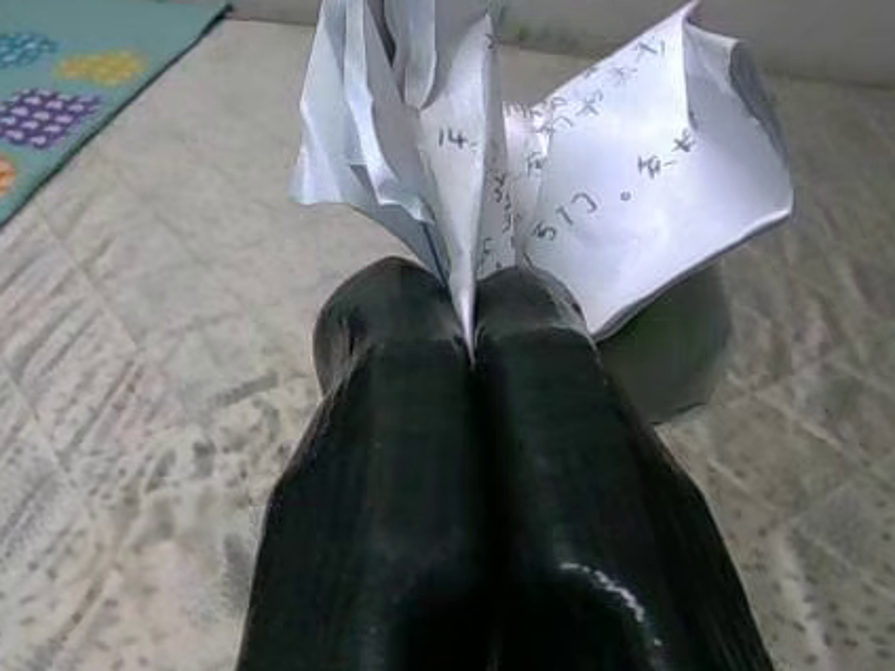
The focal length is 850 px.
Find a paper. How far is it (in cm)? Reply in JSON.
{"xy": [617, 184], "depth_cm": 12.6}
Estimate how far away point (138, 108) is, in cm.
103.5
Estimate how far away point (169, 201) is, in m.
0.866
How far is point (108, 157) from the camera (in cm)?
93.5
